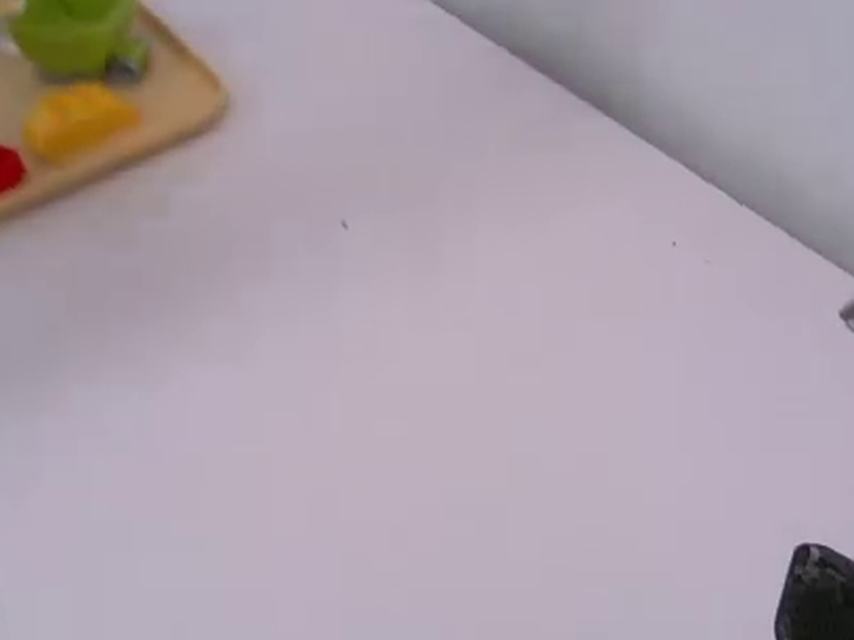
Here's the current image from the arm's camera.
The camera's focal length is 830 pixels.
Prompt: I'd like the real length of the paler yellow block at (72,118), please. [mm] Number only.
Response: 60

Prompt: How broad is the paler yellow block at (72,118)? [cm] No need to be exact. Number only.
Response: 4

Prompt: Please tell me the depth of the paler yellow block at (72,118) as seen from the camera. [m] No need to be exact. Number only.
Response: 0.49

